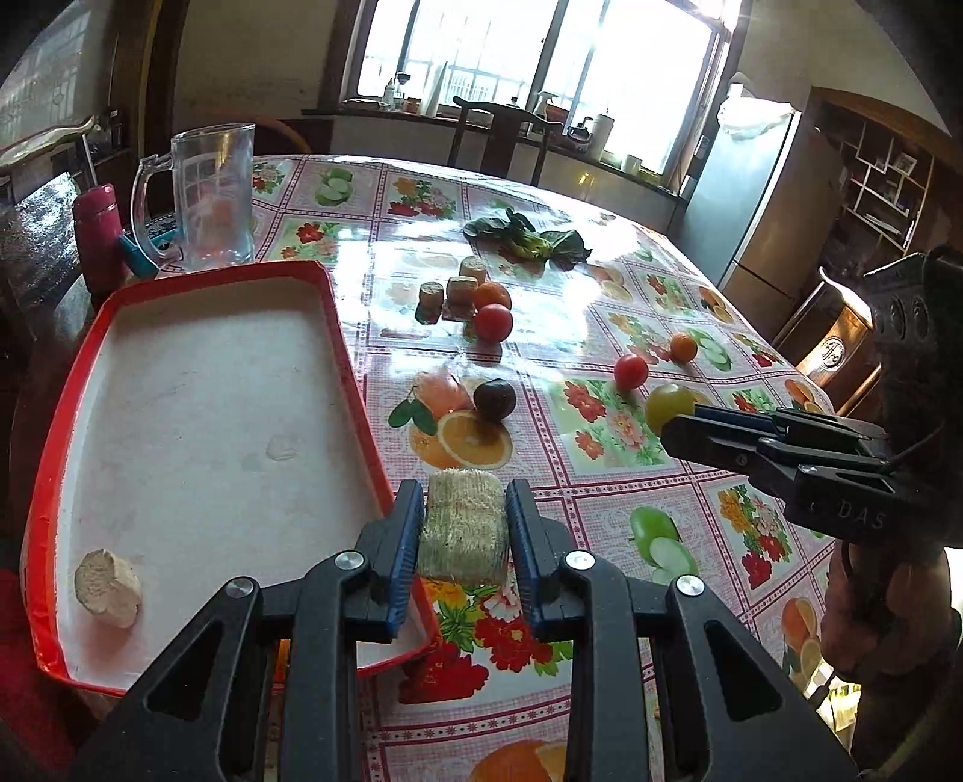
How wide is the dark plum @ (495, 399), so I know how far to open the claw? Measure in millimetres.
28 millimetres
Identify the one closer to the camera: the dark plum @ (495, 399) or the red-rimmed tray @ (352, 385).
The red-rimmed tray
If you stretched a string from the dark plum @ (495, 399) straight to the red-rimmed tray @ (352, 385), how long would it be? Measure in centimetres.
8.9 centimetres
